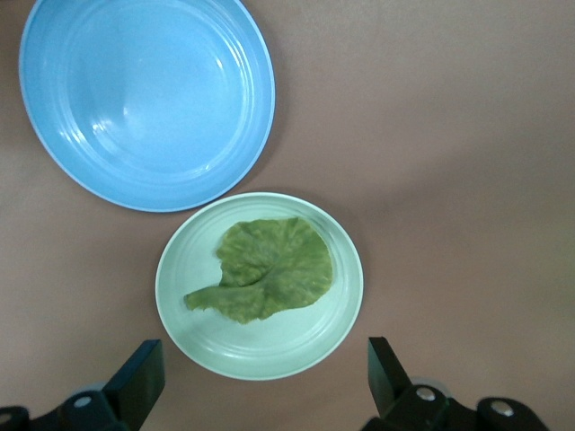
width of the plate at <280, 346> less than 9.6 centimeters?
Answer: No.
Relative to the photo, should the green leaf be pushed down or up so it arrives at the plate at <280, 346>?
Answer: down
